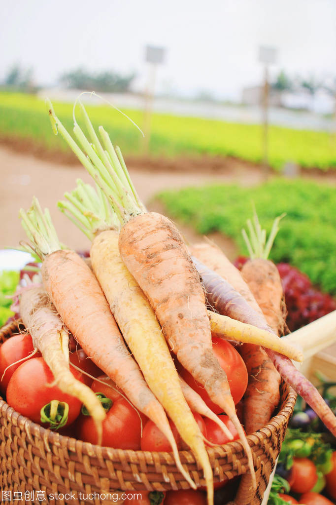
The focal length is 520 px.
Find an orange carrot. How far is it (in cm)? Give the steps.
Location: (159, 269)
Edges: (50, 105), (253, 481)
Apparent size = sqrt((253 - 50)^2 + (481 - 105)^2) = 427 px
Actual size: about 33.8 cm
Distance from the camera = focal length * actual size / apparent size = 520 * 33.8 / 427 = 41.2 cm
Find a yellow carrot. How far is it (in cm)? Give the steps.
Location: (251, 335)
Edges: (209, 319), (302, 355)
Apparent size = sqrt((302 - 209)^2 + (355 - 319)^2) = 100 px
Actual size: about 7.5 cm
Distance from the camera = focal length * actual size / apparent size = 520 * 7.5 / 100 = 39.0 cm
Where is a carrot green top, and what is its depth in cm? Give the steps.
Location: (102, 165)
Edges: (48, 99), (137, 214)
Apparent size = sqrt((137 - 48)^2 + (214 - 99)^2) = 145 px
Actual size: about 12.7 cm
Distance from the camera = focal length * actual size / apparent size = 520 * 12.7 / 145 = 45.5 cm
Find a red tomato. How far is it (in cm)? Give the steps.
Location: (39, 391)
Edges: (10, 378), (80, 410)
Apparent size = sqrt((80 - 10)^2 + (410 - 378)^2) = 77 px
Actual size: about 5.3 cm
Distance from the camera = focal length * actual size / apparent size = 520 * 5.3 / 77 = 35.8 cm
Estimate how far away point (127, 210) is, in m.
0.449
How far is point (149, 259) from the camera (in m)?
0.413
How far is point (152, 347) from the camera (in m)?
0.385
